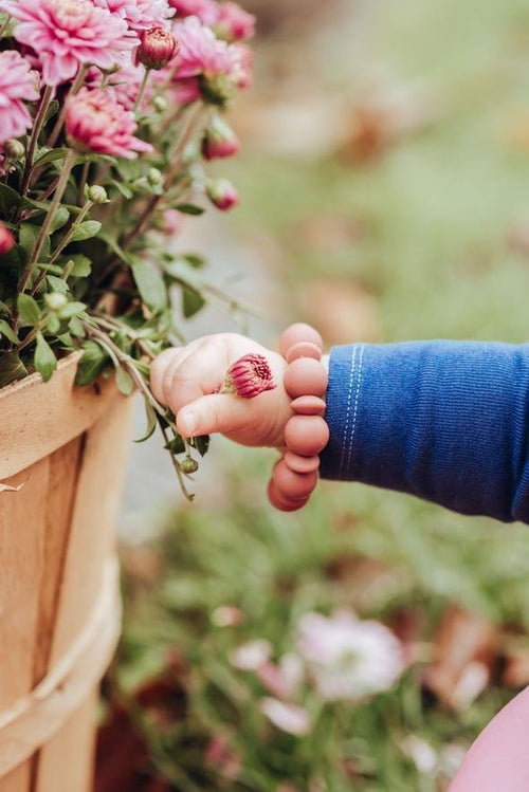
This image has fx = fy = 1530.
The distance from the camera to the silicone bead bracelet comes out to 21 in.
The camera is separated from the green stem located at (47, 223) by 18 in.
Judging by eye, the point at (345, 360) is 22 in from the camera.
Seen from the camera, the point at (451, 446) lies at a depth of 21 in.
